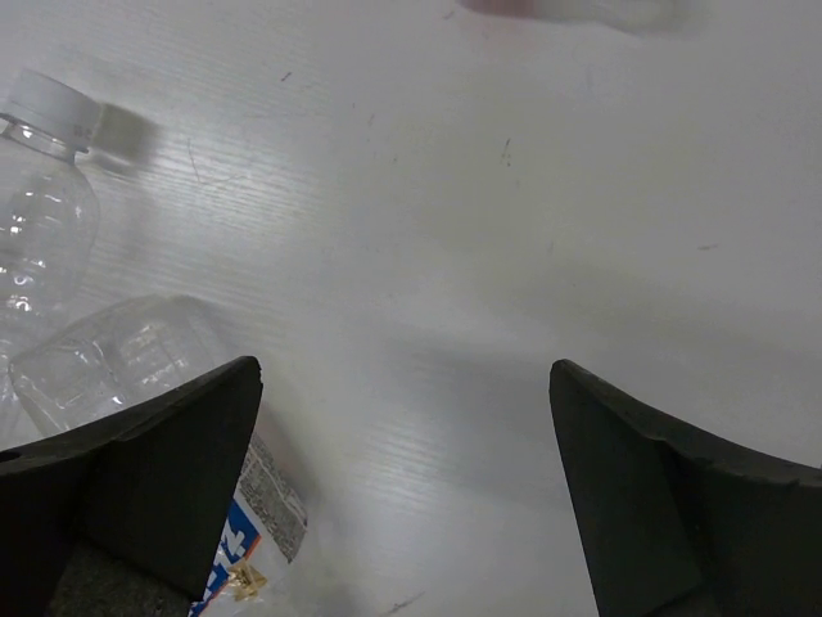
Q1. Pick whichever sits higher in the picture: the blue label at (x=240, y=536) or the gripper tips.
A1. the gripper tips

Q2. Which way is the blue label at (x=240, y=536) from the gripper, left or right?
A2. left

